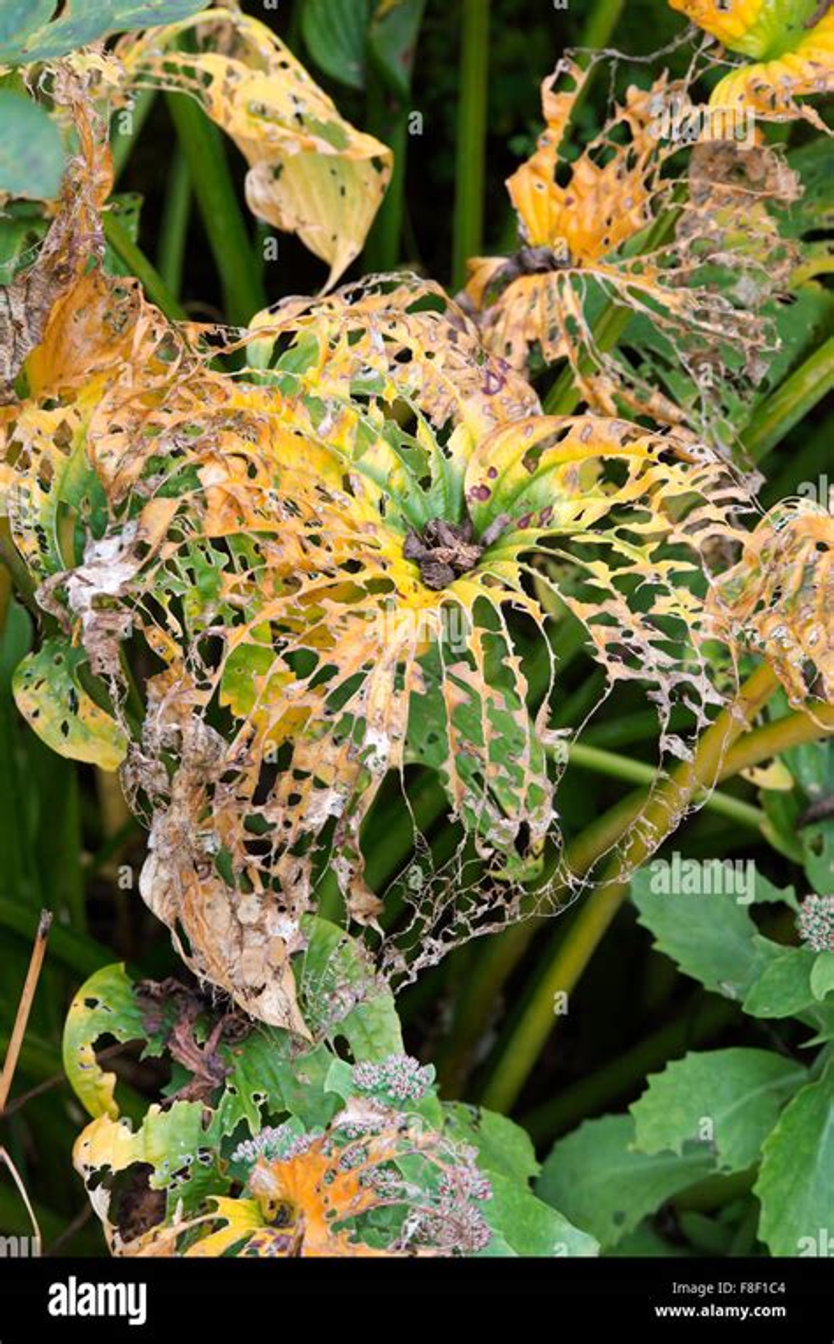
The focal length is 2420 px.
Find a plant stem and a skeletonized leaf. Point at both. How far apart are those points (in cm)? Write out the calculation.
Plant stem: pixel (616, 892), depth ≈ 109.6 cm
Skeletonized leaf: pixel (275, 129), depth ≈ 109.5 cm
Gap across the image ≈ 37.9 cm
Depth gap = 109.6 − 109.5 = 0.1 cm
Distance = √(gap across the image² + depth gap²) = √(37.9² + 0.1²) = 37.9 cm
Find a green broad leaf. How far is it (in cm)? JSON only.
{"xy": [716, 1103], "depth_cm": 108.2}
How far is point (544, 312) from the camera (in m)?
1.099
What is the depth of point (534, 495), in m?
0.968
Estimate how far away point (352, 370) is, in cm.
99.5
